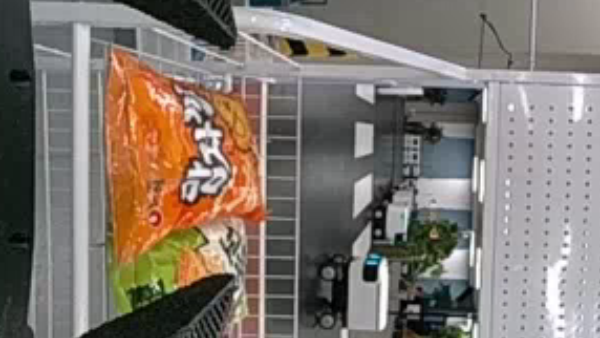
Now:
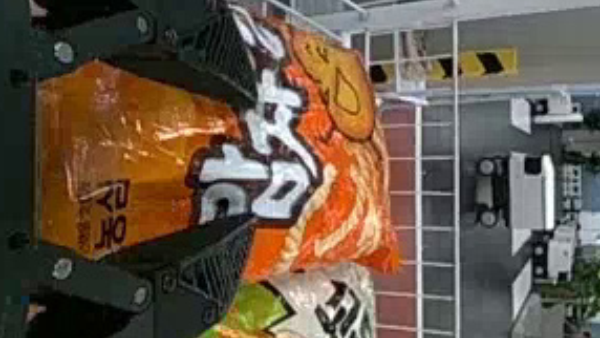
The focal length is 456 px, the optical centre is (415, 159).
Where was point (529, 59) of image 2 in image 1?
hidden
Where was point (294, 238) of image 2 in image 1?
[217, 202]
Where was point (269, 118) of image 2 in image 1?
[210, 145]
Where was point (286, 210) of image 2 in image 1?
[214, 189]
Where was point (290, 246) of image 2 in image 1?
[215, 206]
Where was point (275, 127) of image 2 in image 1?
[212, 149]
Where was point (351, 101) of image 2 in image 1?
[241, 129]
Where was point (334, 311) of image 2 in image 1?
[229, 242]
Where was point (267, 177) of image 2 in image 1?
[210, 175]
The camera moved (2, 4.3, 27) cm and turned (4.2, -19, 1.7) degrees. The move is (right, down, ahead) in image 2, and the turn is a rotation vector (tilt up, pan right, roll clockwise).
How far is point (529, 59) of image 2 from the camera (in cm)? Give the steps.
In image 1: hidden, so can't triangulate
Estimated depth ≈ 192.7 cm
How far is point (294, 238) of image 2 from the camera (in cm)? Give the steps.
In image 1: (217, 202)
Lens distortion: small
Corrected for the turn = (217, 202) rotated by (-4.2, 19, -1.7) degrees = (380, 235)
Parallax in x = 380 − 294 = 86 px
Pixels from centre = 380 − 415 = -35 px
Depth = (focal length × move right − pixels from centre × move ahead) ÷ parallax = (456 × 2 − (-35) × 27) ÷ 86 = (912 − (-945)) ÷ 86 = 1857 ÷ 86 = 21.6 cm
